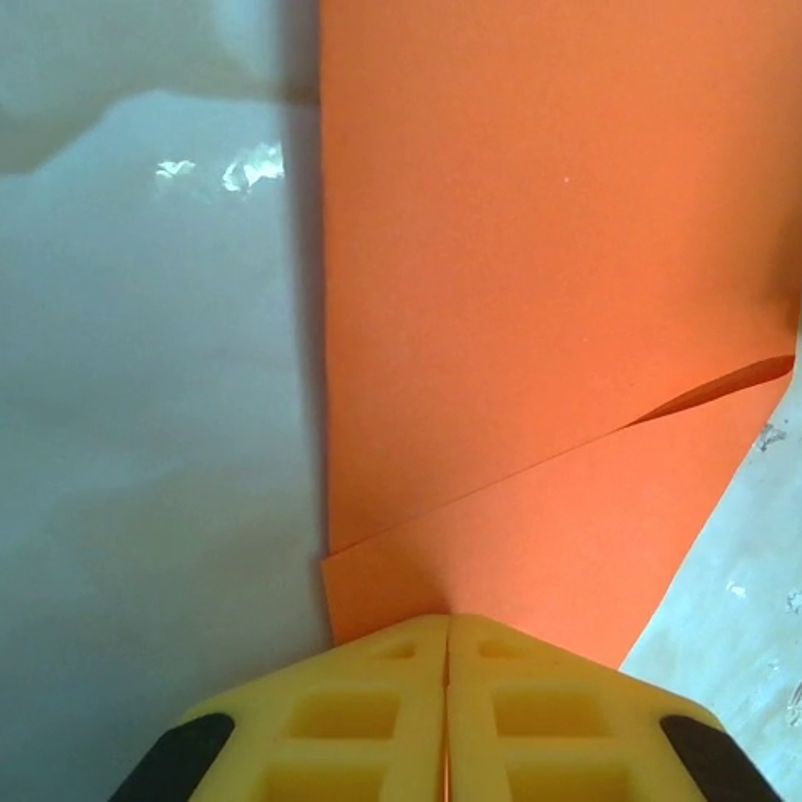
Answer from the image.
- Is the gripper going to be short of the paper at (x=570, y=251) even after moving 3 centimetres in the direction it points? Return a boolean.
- false
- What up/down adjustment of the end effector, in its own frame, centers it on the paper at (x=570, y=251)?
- 5.2 centimetres up
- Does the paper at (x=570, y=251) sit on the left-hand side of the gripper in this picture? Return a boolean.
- false
